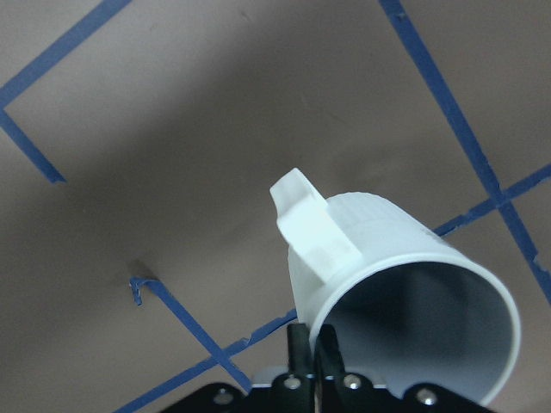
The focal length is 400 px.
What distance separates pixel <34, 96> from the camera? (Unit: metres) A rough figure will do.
Approximately 0.24 metres.

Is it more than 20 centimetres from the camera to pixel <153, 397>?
yep

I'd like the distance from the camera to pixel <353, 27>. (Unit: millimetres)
Roughly 228 millimetres from the viewpoint.

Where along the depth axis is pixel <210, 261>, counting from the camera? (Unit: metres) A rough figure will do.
About 0.29 metres.

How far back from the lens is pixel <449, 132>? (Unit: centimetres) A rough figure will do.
25 centimetres, roughly.

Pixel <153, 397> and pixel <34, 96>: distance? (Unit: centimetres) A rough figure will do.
My estimate is 25 centimetres.

